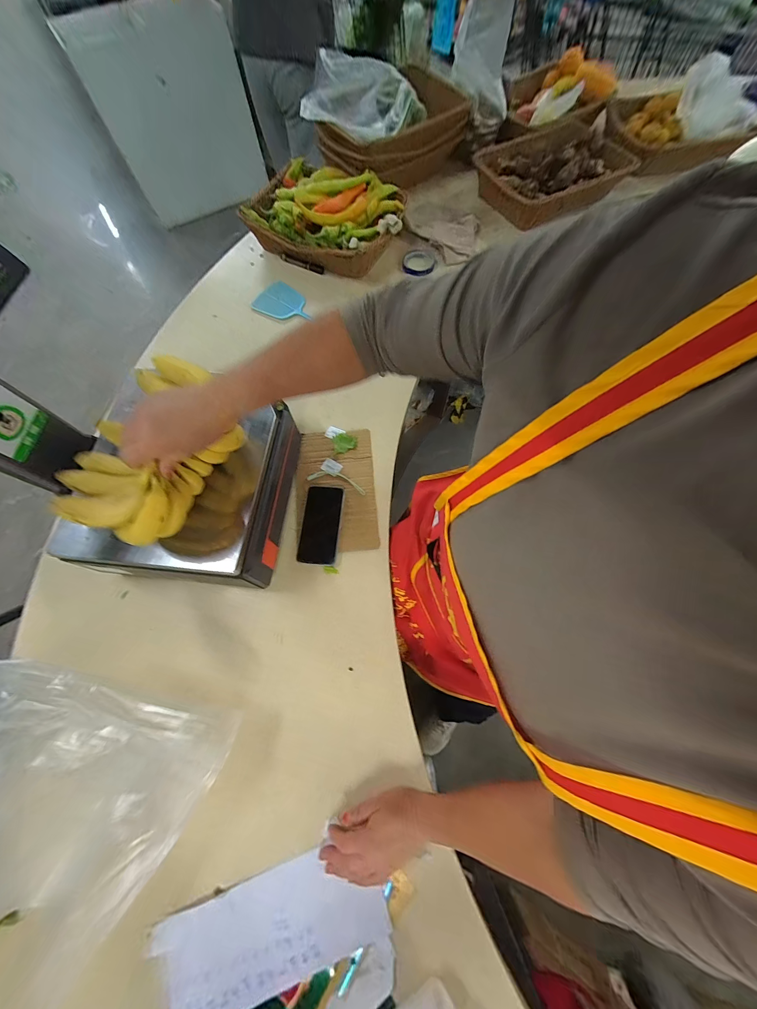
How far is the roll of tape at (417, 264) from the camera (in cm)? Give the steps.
Endpoints: (401, 262), (436, 262)
Actual span ≈ 9.8 cm
Span in pixels = 436 - 401 = 35 px
Focal length ≈ 320 px
Distance from the camera = focal length * actual span / span in pixels = 320 * 9.8 / 35 = 89.6 cm
